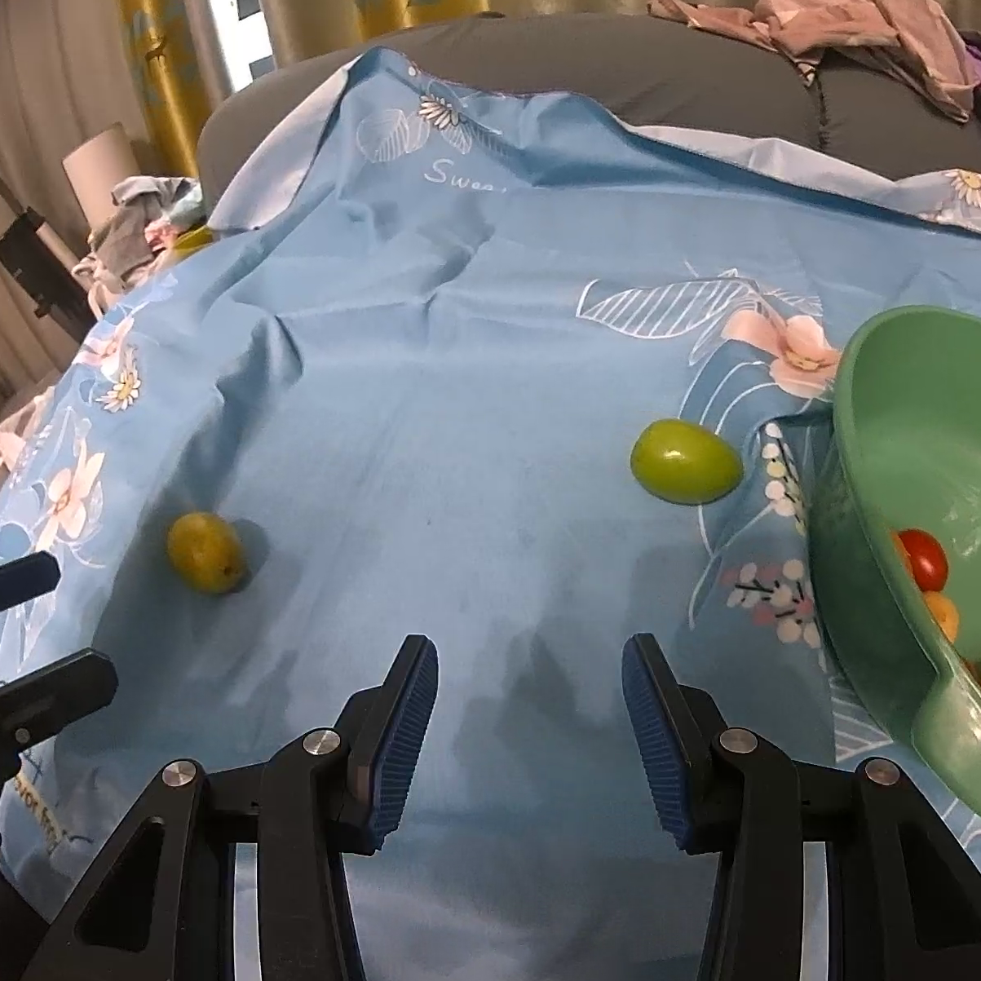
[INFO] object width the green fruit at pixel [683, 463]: 0.04m
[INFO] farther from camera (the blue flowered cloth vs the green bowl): The blue flowered cloth
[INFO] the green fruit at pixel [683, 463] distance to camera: 0.19m
